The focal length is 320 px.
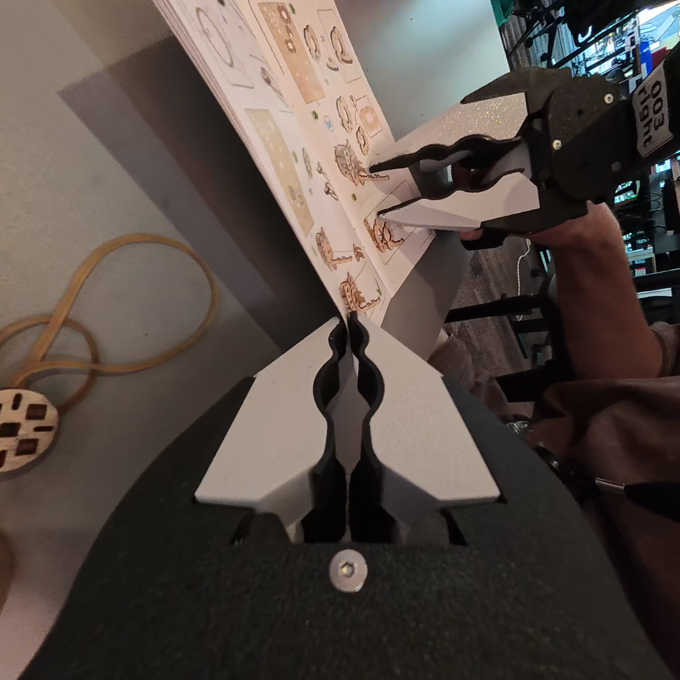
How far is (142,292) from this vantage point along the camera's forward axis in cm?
11.6

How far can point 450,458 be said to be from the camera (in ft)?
0.231

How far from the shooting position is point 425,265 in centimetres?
24.7

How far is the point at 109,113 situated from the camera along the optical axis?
11.5 centimetres

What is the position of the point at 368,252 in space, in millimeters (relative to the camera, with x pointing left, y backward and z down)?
(-19, -198, -54)

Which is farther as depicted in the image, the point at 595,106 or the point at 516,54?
the point at 516,54

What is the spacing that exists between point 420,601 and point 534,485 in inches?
1.41

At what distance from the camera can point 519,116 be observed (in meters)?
0.195

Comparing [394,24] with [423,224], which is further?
[394,24]

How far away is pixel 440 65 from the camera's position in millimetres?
293

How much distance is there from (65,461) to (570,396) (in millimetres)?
397

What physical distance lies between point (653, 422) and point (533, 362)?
251.0 centimetres

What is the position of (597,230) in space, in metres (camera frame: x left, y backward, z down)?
(-0.217, -0.260, -0.091)

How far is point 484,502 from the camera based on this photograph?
6.2cm

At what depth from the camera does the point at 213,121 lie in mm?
140

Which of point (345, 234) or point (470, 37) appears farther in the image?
point (470, 37)

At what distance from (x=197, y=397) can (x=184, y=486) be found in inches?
2.46
